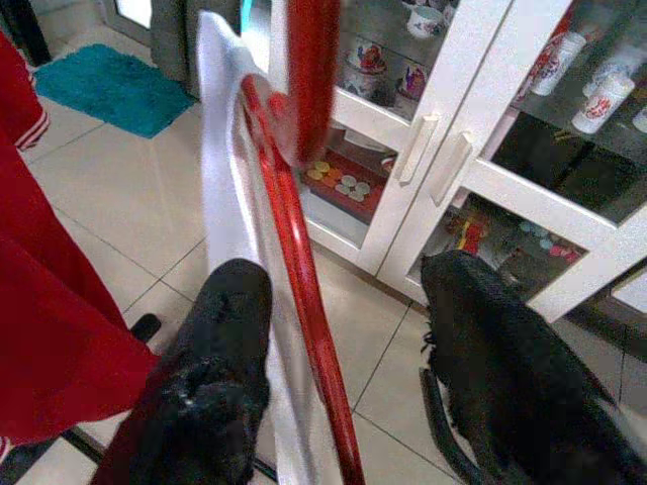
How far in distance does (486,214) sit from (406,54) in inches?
13.67

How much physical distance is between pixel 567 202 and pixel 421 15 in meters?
0.380

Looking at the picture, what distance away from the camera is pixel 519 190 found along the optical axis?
0.678 m

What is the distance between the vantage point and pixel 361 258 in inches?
39.98

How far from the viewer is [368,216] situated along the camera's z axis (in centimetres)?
103.1

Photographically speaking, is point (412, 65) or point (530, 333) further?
point (412, 65)

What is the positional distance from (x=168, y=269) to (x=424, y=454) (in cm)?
72.3

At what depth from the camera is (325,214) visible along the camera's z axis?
3.470ft

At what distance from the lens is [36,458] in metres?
0.730

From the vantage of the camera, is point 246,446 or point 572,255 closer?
point 246,446

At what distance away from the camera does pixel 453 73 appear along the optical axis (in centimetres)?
59.5

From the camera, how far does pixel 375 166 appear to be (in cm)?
87.6

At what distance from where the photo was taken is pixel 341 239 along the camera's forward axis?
102.1 centimetres

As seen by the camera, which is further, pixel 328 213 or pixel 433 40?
pixel 328 213

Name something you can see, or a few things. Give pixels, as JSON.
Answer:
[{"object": "red hanger", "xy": [303, 302]}]

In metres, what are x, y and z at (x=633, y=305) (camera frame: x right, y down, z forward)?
(0.551, 0.113, 0.710)

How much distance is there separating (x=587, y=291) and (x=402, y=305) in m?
0.418

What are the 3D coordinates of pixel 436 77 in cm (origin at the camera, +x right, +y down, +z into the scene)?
(17.8, -24.5, 61.3)
